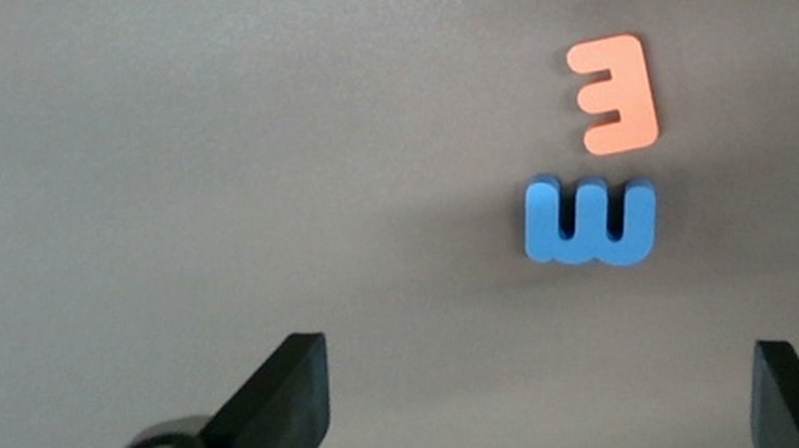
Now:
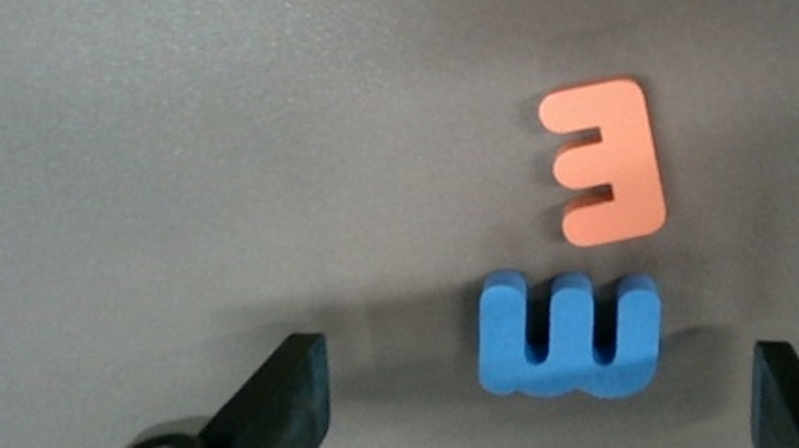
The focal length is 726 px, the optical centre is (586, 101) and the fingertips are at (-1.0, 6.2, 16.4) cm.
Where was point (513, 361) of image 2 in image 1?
[550, 239]
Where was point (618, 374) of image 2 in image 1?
[625, 248]
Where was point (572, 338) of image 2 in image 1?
[591, 223]
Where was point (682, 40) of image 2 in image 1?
[670, 6]
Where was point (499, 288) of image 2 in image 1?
[539, 186]
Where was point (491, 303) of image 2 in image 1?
[534, 198]
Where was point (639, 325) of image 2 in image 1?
[640, 214]
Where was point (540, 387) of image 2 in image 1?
[569, 257]
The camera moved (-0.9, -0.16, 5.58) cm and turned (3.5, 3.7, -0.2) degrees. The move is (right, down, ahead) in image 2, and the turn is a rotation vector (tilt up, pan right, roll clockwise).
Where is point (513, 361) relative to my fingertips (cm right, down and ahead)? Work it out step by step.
Same point in image 1: (550, 239)
Lens distortion: small
Corrected for the turn = (550, 239) rotated by (-3.5, -3.7, 0.2) degrees = (501, 286)
Disparity in y = 286 − 361 = -75 px
Pixels from centre = 286 − 101 = 185 px
Depth = (focal length × move down − pixels from centre × move ahead) / disparity = (726 × (-0.16) − 185 × 5.58) / (-75) = (-116.16 − 1032.3) / (-75) = -1148.46 / (-75) = 15.3 cm
Right of the camera = (x − centre x) × depth / focal length = (513 − 586) × 15.3 / 726 = -1.5 cm
Down from the camera = (y − centre y) × depth / focal length = (361 − 101) × 15.3 / 726 = 5.5 cm
From the fingertips = (right, down, depth) − fingertips = (-1.5, 5.5, 15.3) − (-1.0, 6.2, 16.4) = (-0.5, -0.7, -1.1) cm
Would closing now pinch that exact spot? yes
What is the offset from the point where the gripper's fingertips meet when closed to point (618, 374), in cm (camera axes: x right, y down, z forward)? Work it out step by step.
Same point in image 1: (625, 248)
Lens distortion: small
Corrected for the turn = (625, 248) rotated by (-3.5, -3.7, 0.2) degrees = (578, 295)
Disparity in y = 295 − 374 = -79 px
Pixels from centre = 295 − 101 = 194 px
Depth = (focal length × move down − pixels from centre × move ahead) / disparity = (726 × (-0.16) − 194 × 5.58) / (-79) = (-116.16 − 1082.52) / (-79) = -1198.68 / (-79) = 15.2 cm
Right of the camera = (x − centre x) × depth / focal length = (618 − 586) × 15.2 / 726 = 0.7 cm
Down from the camera = (y − centre y) × depth / focal length = (374 − 101) × 15.2 / 726 = 5.7 cm
From the fingertips = (right, down, depth) − fingertips = (0.7, 5.7, 15.2) − (-1.0, 6.2, 16.4) = (1.7, -0.5, -1.2) cm
Would closing now pinch that exact spot? yes
